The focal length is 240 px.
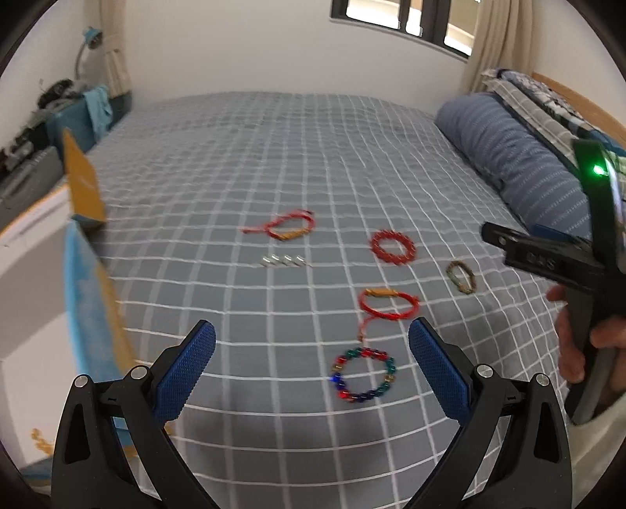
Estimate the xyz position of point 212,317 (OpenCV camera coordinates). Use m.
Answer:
(-0.110, 0.067, 0.246)

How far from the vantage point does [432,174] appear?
59.3cm

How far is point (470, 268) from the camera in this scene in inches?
13.13

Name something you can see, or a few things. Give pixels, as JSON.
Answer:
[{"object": "open box", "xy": [46, 281]}, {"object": "red cord bracelet", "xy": [386, 303]}, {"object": "multicoloured bracelet", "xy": [363, 375]}]

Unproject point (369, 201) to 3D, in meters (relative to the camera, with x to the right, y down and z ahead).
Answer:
(0.114, -0.109, 0.449)

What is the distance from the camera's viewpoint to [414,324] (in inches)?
4.23

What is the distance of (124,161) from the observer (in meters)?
0.52

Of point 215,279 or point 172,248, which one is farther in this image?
point 172,248

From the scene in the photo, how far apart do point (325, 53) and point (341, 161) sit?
2.173 feet

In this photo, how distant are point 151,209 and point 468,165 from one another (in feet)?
3.26

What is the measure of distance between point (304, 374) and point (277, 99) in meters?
0.99

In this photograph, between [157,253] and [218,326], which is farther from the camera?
[157,253]

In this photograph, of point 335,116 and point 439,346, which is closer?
point 439,346

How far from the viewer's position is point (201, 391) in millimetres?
191

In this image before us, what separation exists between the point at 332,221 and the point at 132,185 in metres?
0.47

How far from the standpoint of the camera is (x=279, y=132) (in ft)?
2.21

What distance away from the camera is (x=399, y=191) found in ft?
1.65

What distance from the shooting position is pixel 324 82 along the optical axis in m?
0.86
